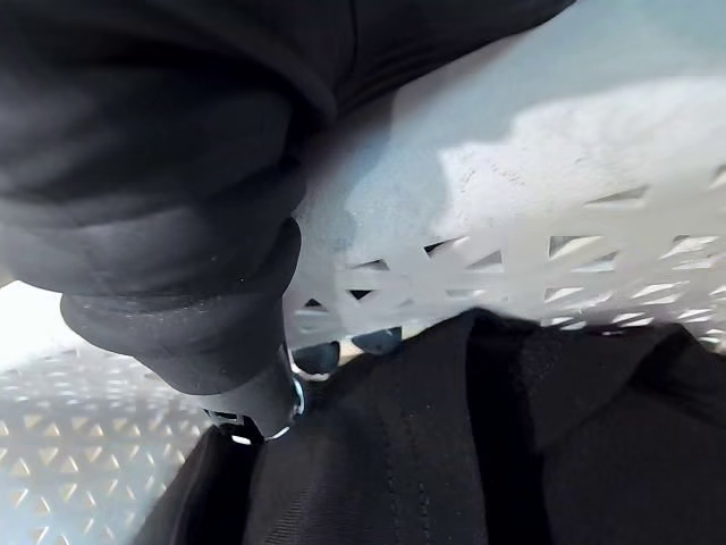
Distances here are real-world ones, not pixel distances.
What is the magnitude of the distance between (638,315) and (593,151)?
77 mm

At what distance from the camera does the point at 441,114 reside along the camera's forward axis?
0.202 ft

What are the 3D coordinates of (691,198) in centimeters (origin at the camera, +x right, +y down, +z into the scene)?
(7.9, -2.1, 7.8)

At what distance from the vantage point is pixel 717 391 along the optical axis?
4.16 inches

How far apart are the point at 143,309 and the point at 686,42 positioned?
10.0 centimetres

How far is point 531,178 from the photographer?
2.77 inches

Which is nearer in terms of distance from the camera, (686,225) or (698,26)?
(698,26)

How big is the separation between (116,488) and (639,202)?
206 mm

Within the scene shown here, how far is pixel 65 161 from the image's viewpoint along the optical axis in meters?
0.037

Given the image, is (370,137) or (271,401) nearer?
(370,137)

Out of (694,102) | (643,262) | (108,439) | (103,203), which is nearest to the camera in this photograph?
(103,203)

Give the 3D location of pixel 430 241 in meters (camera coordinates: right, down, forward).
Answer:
(0.017, -0.010, 0.076)

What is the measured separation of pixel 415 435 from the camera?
8.8 cm

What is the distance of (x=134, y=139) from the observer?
0.126 feet

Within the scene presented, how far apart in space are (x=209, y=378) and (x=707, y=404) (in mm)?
145

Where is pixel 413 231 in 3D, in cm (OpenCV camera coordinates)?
(1.3, -1.2, 7.4)

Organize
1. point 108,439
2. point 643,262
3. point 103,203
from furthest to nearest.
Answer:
point 108,439 > point 643,262 > point 103,203

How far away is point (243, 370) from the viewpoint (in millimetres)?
72

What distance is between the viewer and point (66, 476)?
0.444ft

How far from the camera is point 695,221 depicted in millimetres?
82

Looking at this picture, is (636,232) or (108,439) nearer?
(636,232)

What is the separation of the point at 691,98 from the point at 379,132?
0.059 metres
